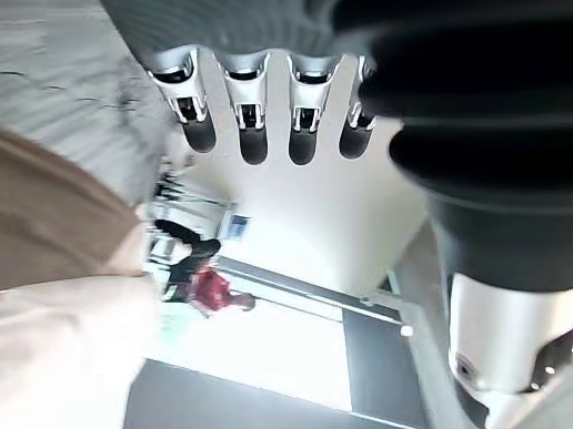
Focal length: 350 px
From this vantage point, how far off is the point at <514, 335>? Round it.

10 centimeters

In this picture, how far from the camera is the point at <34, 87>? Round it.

113 centimeters

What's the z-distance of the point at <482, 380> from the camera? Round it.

12 centimeters

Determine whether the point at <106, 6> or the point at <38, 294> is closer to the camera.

the point at <106, 6>

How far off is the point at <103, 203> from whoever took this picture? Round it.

81 centimeters

